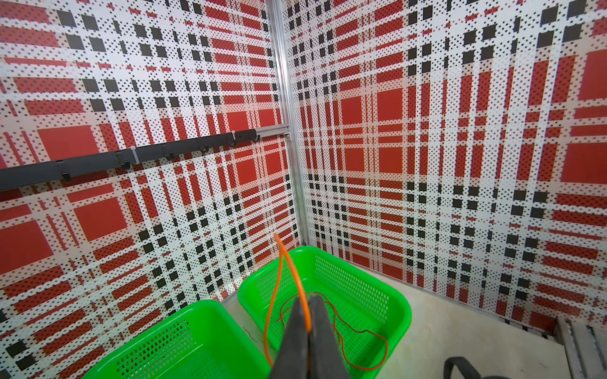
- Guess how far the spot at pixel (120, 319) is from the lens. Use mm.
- 503 mm
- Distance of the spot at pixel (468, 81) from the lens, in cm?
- 46 cm
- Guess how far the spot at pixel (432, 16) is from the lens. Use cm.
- 47 cm
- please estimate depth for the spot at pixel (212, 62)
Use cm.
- 58 cm
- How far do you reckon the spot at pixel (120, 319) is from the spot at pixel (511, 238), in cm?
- 93 cm
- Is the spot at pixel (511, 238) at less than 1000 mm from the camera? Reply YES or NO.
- YES
